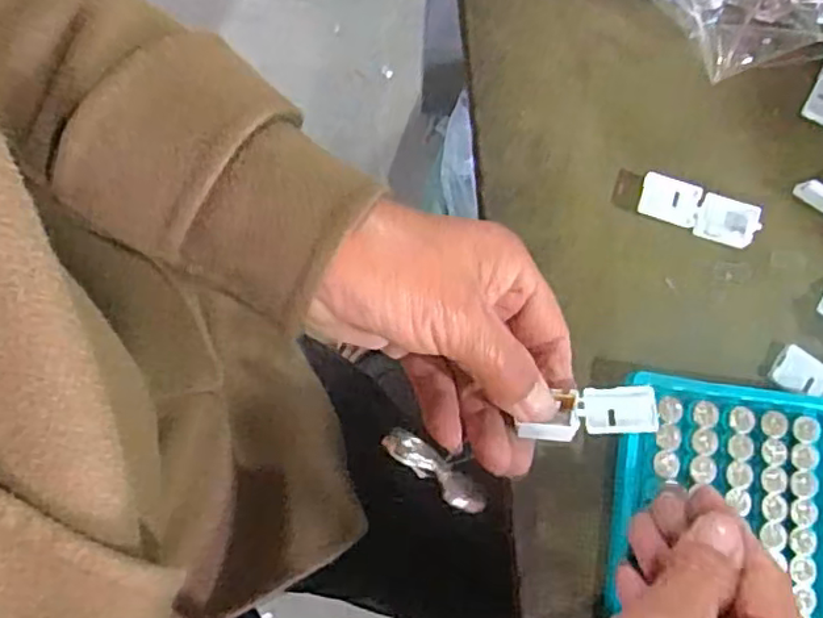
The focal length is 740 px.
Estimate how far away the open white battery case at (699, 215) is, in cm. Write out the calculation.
Edges: (640, 189), (760, 230)
Real size: about 5.8 cm
Size in the image = sqrt((760 - 640)^2 + (230 - 189)^2) = 127 px
Distance = focal length * real size / size in the image = 740 * 5.8 / 127 = 33.8 cm
